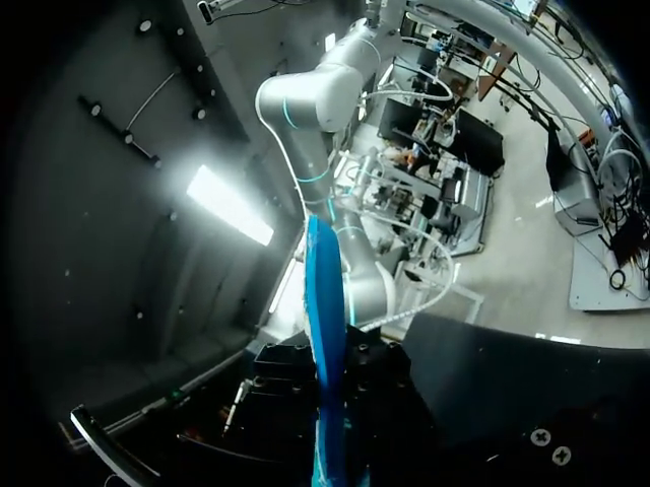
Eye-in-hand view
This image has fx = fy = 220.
I'm trying to figure out how much farther back point column 226, row 349 is than point column 396, row 106. Any idea? In m, please. Format: JSON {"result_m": 2.73}
Tell me the distance from the camera to point column 475, row 198. In m, please. Format: JSON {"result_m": 1.55}
Any idea how far point column 258, row 126 is from point column 226, row 349? In m, please. Format: JSON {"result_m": 4.88}
From the camera, how far is point column 258, row 126? In m, please. Format: JSON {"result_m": 2.74}
Along the viewing direction, how far away is point column 234, row 114? In m, please. Format: JSON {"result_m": 2.11}
Can you measure point column 234, row 114 to point column 250, row 153? In m, please. Format: JSON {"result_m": 0.95}
Do you think point column 250, row 153 or point column 476, row 265 is closer to the camera? Format: JSON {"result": "point column 476, row 265"}
